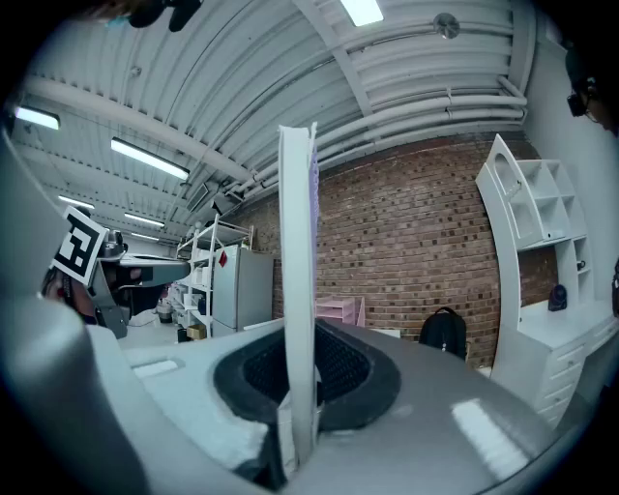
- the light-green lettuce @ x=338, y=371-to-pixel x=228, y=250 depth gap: no light-green lettuce in this image
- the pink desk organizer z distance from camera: 1.17 meters
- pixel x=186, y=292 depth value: 2.25 meters
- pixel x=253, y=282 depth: 1.54 meters
